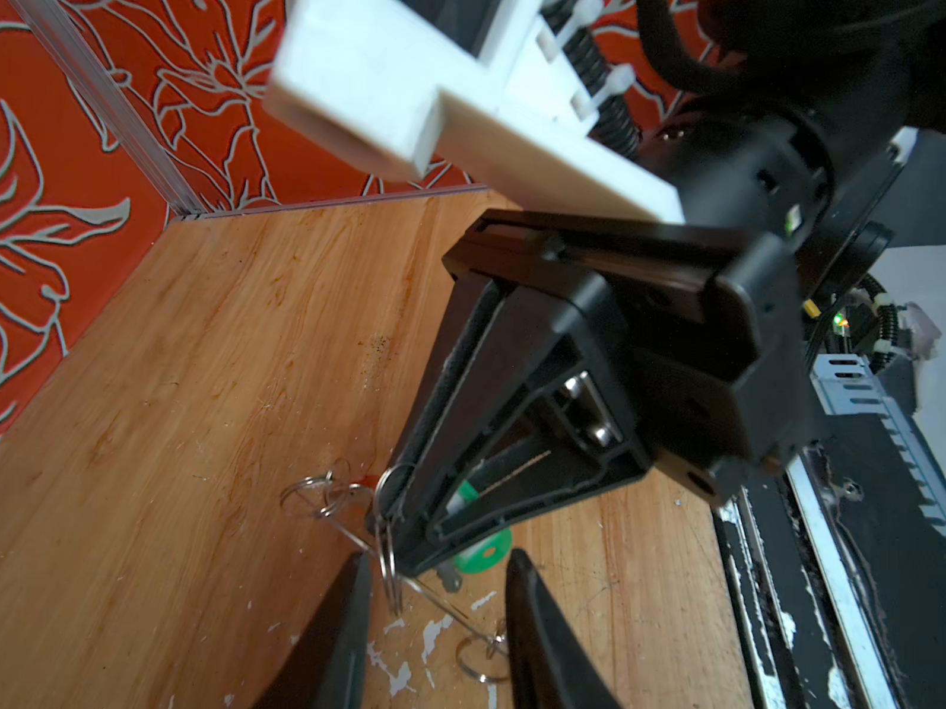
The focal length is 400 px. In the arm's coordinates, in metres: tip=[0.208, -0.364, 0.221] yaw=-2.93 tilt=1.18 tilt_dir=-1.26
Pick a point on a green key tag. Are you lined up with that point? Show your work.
Green key tag: pixel (487, 555)
Going straight down, the gripper lands at: (508, 650)
Offset right in the image ≈ 0.008 m, after correcting for the viewing angle (in raw pixels, the point is left of the landing spot)
Offset up in the image ≈ 0.014 m
Image right, in the arm's axes = (cos(yaw), sin(yaw)) = (cos(-2.93), sin(-2.93)) = (-0.978, -0.210)
Image up, in the arm's axes = (-sin(yaw), cos(yaw)) = (0.210, -0.978)
Move = offset right × image right + offset up × image up = 0.008 × (-0.978, -0.210) + 0.014 × (0.210, -0.978) = (-0.005, -0.015) m
Target = tip + move = (0.208, -0.364) + (-0.005, -0.015) = (0.203, -0.379) m
Length of the move = √((-0.005)² + (-0.015)²) = 0.016 m
Lined up (within 0.02 m)? 0.016 < 0.02, so yes
